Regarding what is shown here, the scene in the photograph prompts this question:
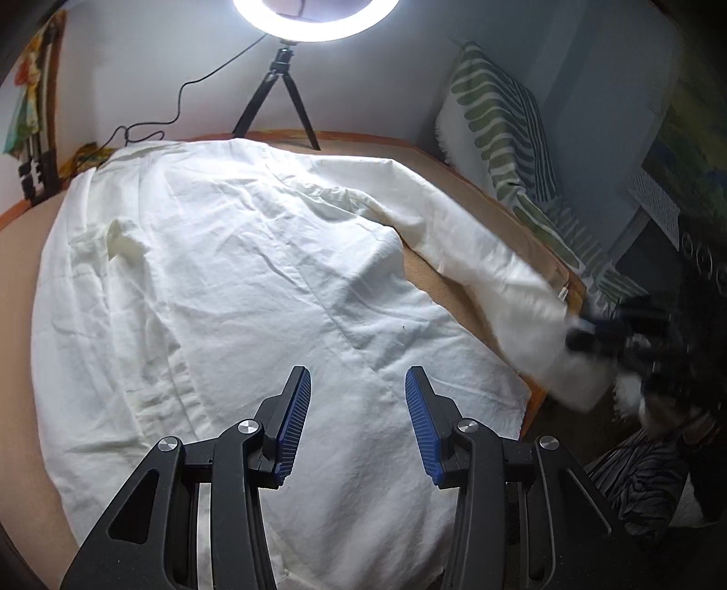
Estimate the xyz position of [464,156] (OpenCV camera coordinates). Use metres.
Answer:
(0.294, -0.405, 0.661)

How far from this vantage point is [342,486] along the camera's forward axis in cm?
13.0

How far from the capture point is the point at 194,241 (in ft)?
0.709

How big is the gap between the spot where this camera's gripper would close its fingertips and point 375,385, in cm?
5.3

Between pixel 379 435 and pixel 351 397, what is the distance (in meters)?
0.029

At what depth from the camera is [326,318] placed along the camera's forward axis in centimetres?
20.0

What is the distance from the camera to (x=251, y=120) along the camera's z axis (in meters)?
0.336

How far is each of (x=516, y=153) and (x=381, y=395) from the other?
2.581 feet

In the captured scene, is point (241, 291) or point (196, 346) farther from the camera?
point (241, 291)

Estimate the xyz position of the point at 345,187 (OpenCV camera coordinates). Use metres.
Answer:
(-0.016, -0.142, 0.326)

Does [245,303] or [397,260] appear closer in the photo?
[245,303]

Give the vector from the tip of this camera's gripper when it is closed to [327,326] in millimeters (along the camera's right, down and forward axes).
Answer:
(-22, -18, 66)

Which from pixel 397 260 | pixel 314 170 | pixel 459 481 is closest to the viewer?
pixel 459 481

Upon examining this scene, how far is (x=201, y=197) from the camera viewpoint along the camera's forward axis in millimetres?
258

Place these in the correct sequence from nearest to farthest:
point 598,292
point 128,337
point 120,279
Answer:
point 128,337 → point 120,279 → point 598,292

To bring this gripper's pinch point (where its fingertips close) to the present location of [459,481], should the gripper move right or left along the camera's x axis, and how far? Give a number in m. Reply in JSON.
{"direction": "right", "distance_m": 0.029}

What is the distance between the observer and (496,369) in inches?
8.85

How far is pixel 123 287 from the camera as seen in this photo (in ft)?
0.536

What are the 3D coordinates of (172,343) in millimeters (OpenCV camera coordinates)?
(-123, 27, 154)

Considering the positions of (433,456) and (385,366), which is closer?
(433,456)

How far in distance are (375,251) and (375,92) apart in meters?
0.558

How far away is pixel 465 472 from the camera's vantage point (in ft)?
0.209

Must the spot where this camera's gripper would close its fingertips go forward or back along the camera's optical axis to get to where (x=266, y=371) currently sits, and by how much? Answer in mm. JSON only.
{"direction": "forward", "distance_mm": 33}

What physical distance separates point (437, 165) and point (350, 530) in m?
0.709

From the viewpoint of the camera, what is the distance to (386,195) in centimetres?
32.6

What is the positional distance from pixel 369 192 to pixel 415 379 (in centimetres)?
27.7

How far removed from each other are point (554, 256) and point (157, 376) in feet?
2.123
